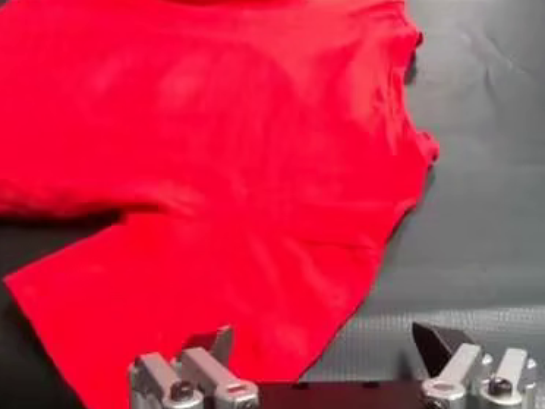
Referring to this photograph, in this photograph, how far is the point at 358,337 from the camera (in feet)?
0.748

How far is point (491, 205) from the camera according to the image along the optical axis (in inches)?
11.25

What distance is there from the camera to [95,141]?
35.4 cm

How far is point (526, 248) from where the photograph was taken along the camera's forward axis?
0.851 ft

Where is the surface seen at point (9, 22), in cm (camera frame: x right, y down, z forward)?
(-25.9, -17.9, 49.6)

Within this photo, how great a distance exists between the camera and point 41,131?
1.199ft

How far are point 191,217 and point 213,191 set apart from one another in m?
0.027

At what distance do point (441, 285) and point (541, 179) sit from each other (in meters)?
0.116

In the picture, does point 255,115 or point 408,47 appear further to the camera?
point 408,47

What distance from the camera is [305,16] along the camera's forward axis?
474mm

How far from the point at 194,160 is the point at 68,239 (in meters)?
0.093

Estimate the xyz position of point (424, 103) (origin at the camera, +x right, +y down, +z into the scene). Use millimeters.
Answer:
(119, -79, 373)

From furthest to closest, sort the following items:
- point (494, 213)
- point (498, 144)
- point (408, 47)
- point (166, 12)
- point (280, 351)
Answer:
point (166, 12) → point (408, 47) → point (498, 144) → point (494, 213) → point (280, 351)

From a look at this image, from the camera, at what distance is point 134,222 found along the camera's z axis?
0.292 meters

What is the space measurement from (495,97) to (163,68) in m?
0.274

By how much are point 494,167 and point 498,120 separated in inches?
2.26

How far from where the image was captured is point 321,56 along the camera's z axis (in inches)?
16.20

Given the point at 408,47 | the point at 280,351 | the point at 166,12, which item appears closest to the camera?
the point at 280,351

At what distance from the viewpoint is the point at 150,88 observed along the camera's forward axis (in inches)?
15.67

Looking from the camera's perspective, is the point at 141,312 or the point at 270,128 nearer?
the point at 141,312

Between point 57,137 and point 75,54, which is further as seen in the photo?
point 75,54

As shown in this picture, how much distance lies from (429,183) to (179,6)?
1.116ft

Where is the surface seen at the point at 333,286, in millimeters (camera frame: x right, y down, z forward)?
(32, 43, 250)
